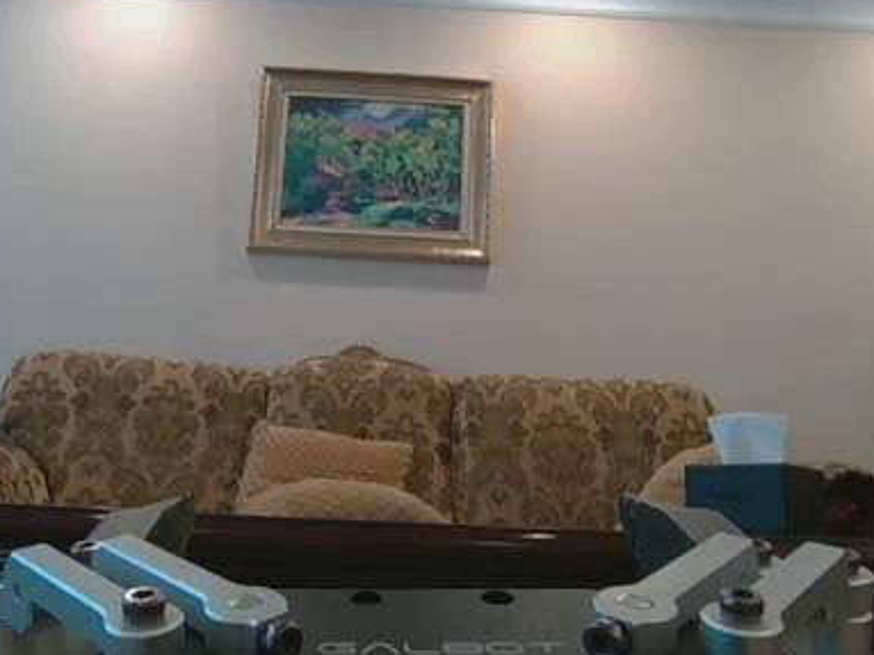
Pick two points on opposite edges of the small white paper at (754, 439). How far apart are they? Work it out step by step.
Actual span ≈ 8.4 cm
Edge pixels: (713, 439), (786, 439)
Span in pixels = 786 − 713 = 73 px
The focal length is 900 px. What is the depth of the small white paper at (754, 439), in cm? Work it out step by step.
Distance = focal length × actual span / span in pixels = 900 × 8.4 / 73 = 103.6 cm
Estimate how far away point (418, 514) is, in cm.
179.7
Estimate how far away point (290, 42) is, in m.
3.067
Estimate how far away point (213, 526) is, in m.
0.604
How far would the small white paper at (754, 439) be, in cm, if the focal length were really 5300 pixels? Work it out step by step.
Distance = focal length × actual span / span in pixels = 5300 × 8.4 / 73 = 609.9 cm
